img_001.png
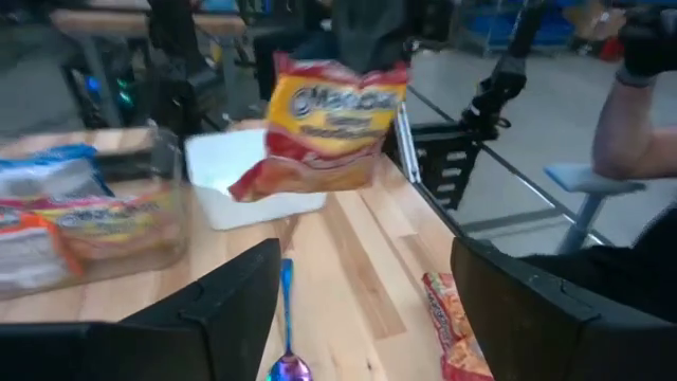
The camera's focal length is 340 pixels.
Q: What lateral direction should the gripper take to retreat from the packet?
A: right
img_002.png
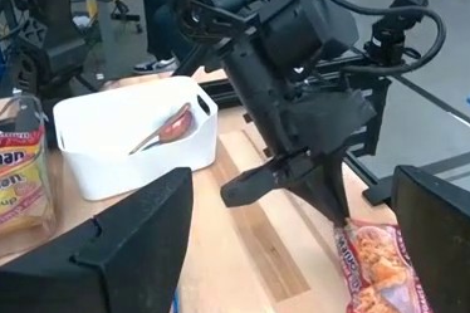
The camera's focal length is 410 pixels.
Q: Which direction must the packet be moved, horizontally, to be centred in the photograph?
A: left
